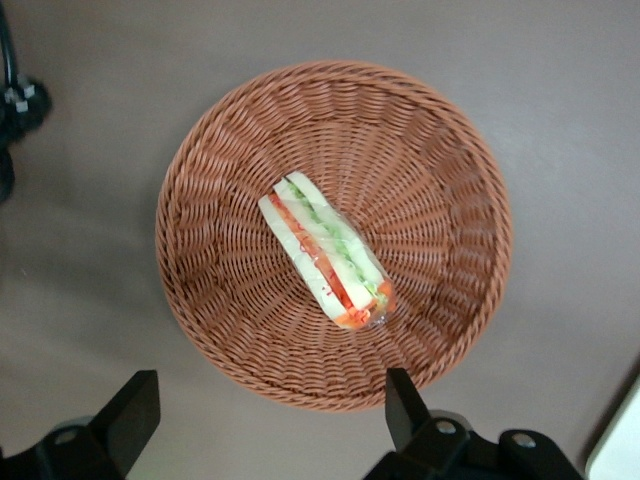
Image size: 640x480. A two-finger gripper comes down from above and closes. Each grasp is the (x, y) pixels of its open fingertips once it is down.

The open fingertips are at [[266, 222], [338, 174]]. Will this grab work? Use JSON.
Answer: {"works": false, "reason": "slips"}

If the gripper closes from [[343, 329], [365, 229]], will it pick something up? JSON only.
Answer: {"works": true}

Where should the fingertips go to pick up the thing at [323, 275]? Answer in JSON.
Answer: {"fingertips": [[304, 308], [385, 240]]}

